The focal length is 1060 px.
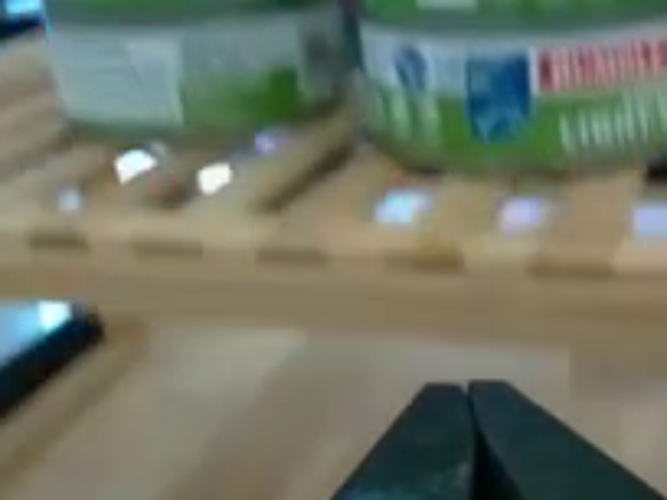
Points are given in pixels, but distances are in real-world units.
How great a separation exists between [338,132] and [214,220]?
6.5 centimetres

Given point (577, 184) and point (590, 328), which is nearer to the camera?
point (590, 328)

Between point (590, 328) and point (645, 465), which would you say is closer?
point (590, 328)

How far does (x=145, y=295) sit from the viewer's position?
0.226 metres

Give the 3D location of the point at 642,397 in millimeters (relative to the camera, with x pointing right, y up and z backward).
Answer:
(129, -61, -437)

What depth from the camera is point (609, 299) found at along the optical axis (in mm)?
188

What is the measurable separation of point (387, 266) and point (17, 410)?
1.060ft

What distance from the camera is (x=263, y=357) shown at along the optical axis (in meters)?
0.502

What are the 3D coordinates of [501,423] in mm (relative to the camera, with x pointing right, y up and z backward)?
(15, -15, -93)

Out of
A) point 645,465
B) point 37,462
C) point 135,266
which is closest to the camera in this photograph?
point 135,266

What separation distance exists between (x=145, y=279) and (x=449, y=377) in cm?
26.6

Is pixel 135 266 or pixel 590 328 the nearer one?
pixel 590 328

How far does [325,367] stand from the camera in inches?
19.13

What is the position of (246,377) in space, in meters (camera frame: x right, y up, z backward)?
(-0.039, -0.058, -0.487)

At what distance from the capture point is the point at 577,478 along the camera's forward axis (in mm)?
80

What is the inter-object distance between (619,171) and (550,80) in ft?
0.087

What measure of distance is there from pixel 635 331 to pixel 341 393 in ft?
0.928

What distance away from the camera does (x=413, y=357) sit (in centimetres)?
48.7

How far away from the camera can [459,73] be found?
24.3 cm

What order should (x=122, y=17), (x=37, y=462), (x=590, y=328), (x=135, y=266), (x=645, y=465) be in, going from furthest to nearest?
(x=37, y=462) → (x=645, y=465) → (x=122, y=17) → (x=135, y=266) → (x=590, y=328)

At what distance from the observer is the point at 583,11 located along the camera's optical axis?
0.229m

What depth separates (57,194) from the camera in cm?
25.7
